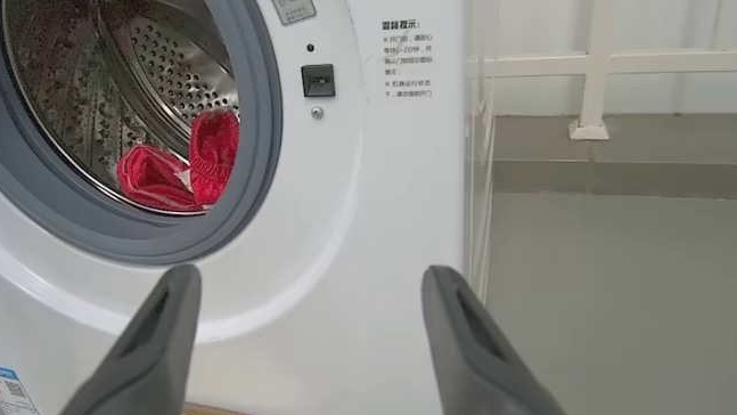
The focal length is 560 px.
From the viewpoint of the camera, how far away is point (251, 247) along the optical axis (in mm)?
476

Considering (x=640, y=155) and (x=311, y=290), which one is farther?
(x=640, y=155)

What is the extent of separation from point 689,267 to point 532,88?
0.592 meters

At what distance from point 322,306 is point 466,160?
168 millimetres

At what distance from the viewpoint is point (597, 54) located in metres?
1.280

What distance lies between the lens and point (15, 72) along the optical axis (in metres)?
0.548

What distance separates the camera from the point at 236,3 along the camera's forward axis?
376 mm

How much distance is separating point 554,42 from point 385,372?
1.093 meters

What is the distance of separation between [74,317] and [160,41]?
0.454 meters

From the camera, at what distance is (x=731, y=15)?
4.097 ft

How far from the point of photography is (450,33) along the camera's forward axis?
342mm

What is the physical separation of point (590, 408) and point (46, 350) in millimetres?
671

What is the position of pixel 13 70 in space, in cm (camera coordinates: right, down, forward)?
(-37.1, -14.5, 54.3)

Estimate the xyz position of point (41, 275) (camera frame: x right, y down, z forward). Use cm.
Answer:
(-35.2, 7.2, 55.6)

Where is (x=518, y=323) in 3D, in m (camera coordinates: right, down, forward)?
(0.226, 0.179, 0.888)

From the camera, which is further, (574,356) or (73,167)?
(574,356)

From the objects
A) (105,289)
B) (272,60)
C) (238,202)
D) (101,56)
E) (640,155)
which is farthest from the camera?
(640,155)

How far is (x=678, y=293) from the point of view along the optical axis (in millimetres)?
931

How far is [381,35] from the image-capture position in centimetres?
34.9

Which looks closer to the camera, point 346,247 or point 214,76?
point 346,247

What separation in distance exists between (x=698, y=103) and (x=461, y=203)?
4.081 ft

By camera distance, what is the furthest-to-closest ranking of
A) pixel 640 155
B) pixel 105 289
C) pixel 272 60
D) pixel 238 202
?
pixel 640 155 > pixel 105 289 > pixel 238 202 > pixel 272 60

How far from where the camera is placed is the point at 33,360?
61.1 cm
